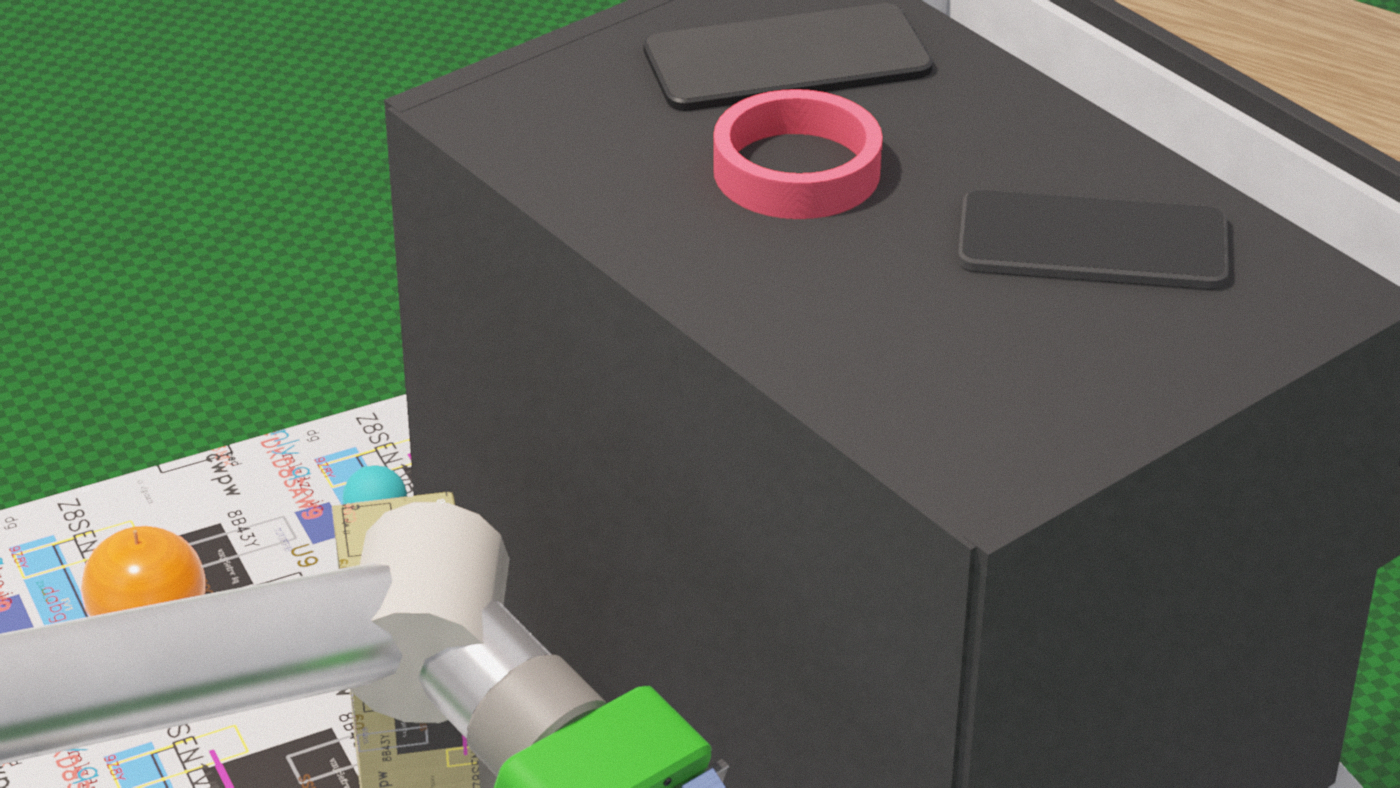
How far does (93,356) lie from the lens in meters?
3.228

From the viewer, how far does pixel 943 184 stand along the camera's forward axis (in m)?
1.635

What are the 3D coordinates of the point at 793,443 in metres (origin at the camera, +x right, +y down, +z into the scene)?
(0.047, 0.025, 1.484)

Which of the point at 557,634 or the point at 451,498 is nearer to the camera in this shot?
the point at 451,498

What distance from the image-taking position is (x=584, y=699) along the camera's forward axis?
147.6 centimetres

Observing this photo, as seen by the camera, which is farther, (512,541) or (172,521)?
(172,521)

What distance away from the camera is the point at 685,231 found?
5.244 feet

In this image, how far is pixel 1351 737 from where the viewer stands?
2.776 m

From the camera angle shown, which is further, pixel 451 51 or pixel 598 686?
pixel 451 51

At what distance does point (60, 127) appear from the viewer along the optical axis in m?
3.584

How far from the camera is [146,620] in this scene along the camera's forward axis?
142.6 cm

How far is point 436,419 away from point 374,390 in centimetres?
139.1

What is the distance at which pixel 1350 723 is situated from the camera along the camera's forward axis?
2.791m

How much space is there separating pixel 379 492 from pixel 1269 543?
0.625 meters

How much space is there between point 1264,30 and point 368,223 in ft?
3.589

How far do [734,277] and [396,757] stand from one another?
1.179 ft

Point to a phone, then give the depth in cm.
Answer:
[786,55], 172.4 cm

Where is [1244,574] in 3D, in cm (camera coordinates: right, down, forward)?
(29.0, 9.6, 156.7)
